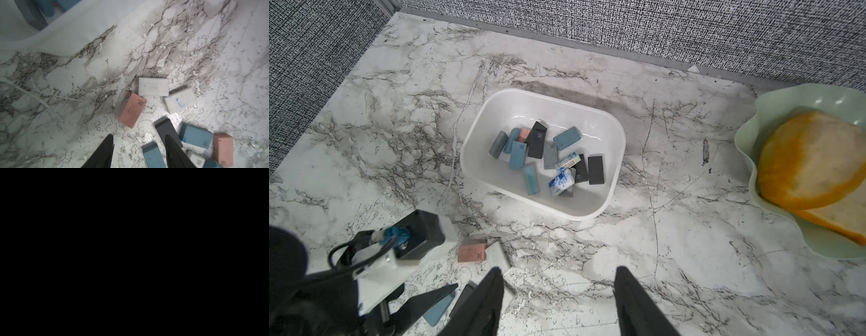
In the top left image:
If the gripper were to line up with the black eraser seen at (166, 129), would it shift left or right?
Right
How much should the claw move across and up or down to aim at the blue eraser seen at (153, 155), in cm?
2.2 cm right, then 5.8 cm down
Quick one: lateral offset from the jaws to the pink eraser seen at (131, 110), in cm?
0.8 cm left
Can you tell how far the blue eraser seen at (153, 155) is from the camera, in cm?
Around 13.6 cm
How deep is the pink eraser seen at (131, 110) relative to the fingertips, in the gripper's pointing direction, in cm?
Around 4.0 cm
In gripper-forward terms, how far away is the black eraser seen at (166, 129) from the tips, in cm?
Around 3.2 cm
